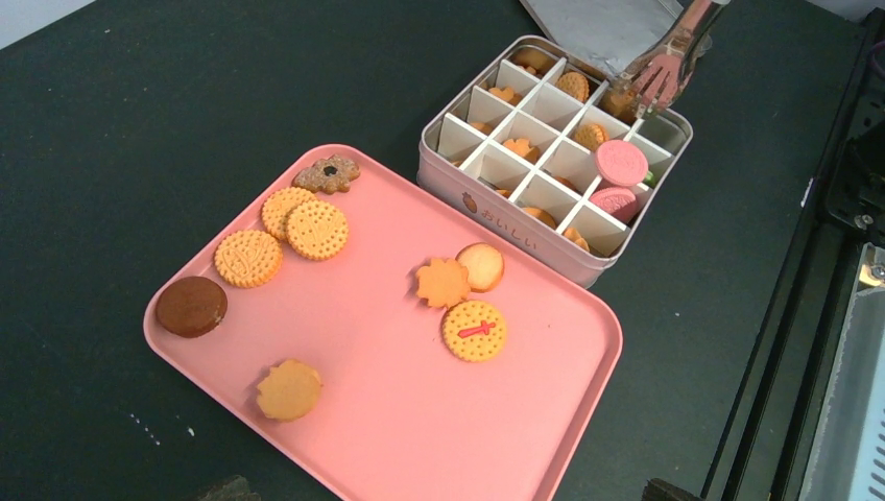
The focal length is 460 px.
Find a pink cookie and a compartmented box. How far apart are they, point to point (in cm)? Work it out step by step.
Pink cookie: pixel (622, 164), depth ≈ 36.8 cm
Compartmented box: pixel (560, 187), depth ≈ 35.6 cm
Gap across the image ≈ 5.7 cm
Depth gap = 36.8 − 35.6 = 1.2 cm
Straight-line distance = √(gap across the image² + depth gap²) = √(5.7² + 1.2²) = 5.8 cm
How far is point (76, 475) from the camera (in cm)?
28.1
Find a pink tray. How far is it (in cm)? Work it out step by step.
Pixel: (431, 427)
Edge pixels: (212, 239), (569, 459)
Span in pixels = √((569 − 212)² + (459 − 239)²) = 419 px
True span ≈ 30.5 cm
Distance = focal length × true span ÷ span in pixels = 460 × 30.5 ÷ 419 = 33.5 cm
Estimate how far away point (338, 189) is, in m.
0.384
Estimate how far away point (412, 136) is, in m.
0.429
